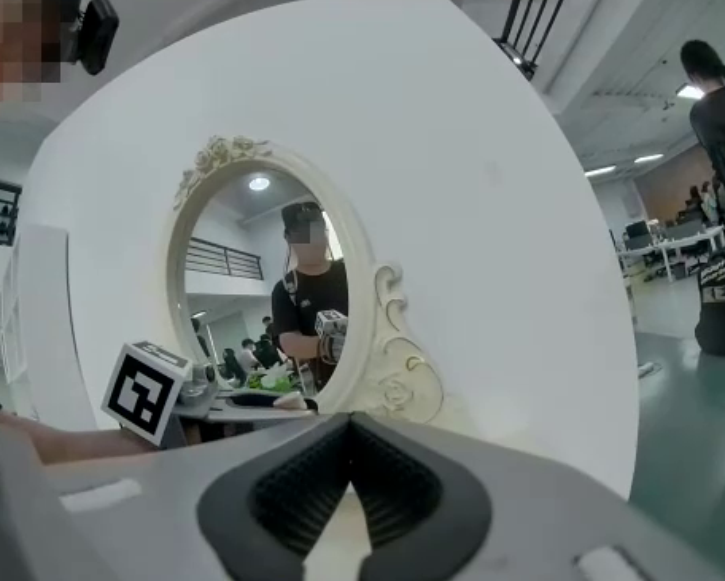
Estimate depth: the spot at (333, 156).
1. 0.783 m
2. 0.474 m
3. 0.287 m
2.
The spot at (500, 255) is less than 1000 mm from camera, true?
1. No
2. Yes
2.
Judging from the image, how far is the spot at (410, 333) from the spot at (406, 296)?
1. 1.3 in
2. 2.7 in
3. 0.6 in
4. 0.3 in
2.
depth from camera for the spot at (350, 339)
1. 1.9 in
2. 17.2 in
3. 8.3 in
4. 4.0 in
2.
